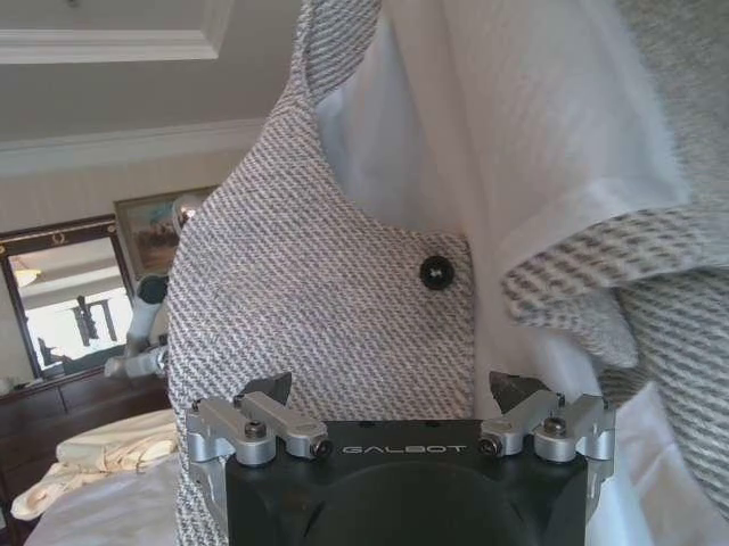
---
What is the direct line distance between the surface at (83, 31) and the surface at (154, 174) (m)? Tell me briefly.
Just about 1.20 metres.
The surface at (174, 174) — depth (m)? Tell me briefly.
Somewhere near 3.54 metres.
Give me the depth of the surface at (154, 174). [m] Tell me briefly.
Depth: 3.48 metres.
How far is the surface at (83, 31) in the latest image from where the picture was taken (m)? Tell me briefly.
Its depth is about 2.41 metres.
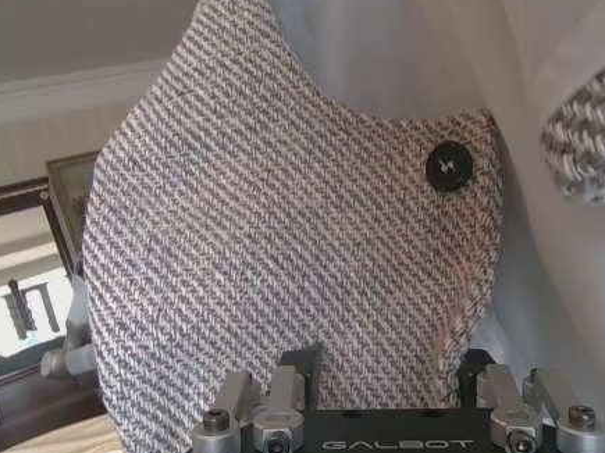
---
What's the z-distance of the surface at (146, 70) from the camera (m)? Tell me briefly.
The depth is 3.82 metres.
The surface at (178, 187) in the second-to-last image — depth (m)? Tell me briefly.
About 3.54 metres from the camera.
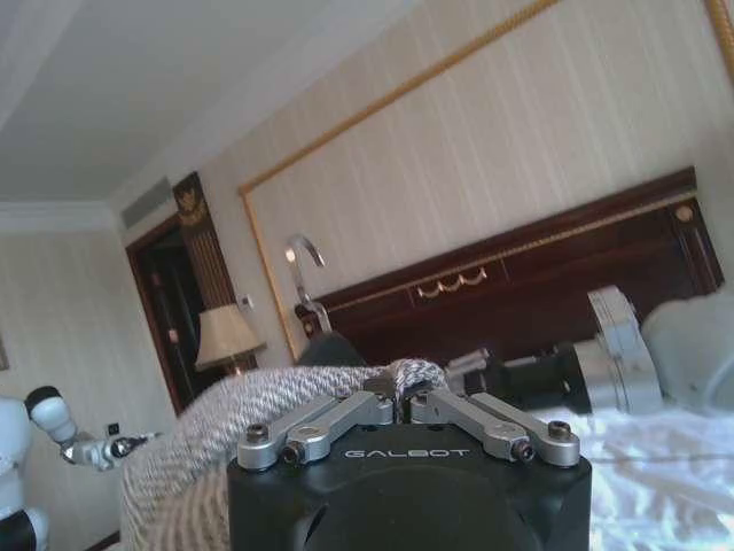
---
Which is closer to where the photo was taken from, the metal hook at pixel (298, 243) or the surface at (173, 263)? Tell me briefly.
The metal hook at pixel (298, 243), it seems.
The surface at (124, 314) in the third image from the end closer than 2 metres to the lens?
nope
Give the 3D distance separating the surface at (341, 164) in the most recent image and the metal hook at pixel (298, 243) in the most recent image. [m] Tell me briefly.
I'd say 0.54 metres.
